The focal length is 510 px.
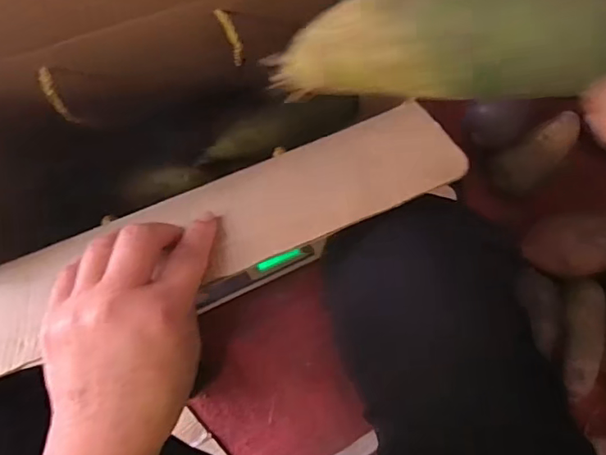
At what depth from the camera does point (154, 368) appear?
26.6 cm

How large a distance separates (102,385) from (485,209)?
59.7 cm

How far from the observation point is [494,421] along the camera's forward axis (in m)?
0.375

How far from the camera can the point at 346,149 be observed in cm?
35.0

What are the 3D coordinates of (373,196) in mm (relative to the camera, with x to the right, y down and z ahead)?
(45, -19, 310)

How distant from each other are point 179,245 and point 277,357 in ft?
1.459

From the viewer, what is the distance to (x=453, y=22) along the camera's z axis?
0.593ft

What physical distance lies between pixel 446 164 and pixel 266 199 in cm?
11.8

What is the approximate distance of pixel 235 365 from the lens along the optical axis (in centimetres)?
72.3

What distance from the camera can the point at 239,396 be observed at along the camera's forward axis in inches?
28.65

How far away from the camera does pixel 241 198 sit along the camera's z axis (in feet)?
1.139

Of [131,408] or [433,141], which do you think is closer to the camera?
[131,408]

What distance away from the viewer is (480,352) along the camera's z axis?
38.4cm

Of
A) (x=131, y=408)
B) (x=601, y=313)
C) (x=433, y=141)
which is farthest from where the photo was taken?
(x=601, y=313)

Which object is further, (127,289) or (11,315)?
(11,315)

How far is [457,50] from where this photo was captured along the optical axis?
18.6cm

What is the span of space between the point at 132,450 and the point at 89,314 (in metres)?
0.072

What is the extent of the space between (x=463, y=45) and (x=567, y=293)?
0.580m

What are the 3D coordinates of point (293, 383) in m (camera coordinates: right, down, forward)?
(-0.006, 0.215, 0.718)

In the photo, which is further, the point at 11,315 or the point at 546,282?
the point at 546,282

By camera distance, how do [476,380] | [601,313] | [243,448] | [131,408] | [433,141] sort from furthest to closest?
1. [243,448]
2. [601,313]
3. [476,380]
4. [433,141]
5. [131,408]

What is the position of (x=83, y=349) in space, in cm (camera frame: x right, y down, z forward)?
(-10.2, 5.8, 26.8)

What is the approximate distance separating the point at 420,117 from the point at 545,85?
6.81 inches
